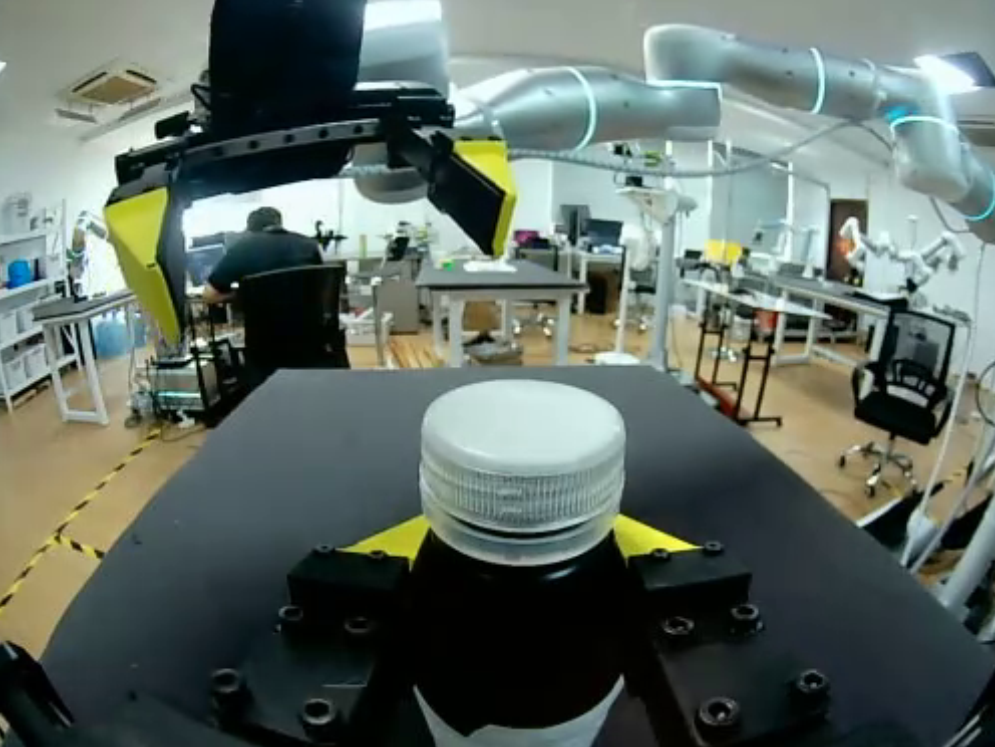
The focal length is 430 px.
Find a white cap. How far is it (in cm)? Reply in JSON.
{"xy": [520, 454], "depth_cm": 7.8}
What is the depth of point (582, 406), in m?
0.094
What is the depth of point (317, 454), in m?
0.428
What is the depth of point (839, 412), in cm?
232.8
